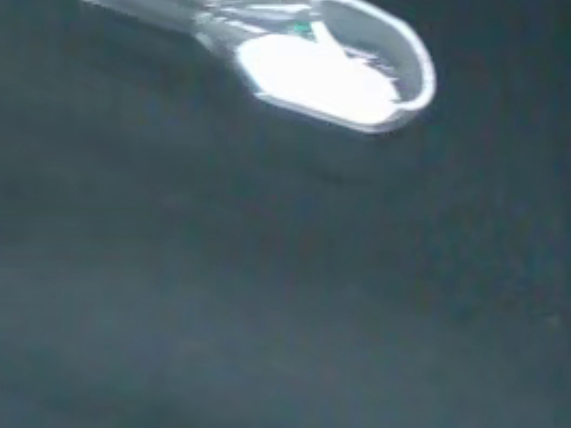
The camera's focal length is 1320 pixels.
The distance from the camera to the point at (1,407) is 12.5 inches.
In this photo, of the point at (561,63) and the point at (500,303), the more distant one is the point at (561,63).
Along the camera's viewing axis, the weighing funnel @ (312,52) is 15.9 inches out.
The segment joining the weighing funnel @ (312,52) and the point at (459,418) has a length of 4.7 inches.
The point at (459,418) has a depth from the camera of 14.1 inches.
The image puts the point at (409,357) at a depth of 14.3 inches.
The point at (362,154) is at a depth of 15.7 inches.
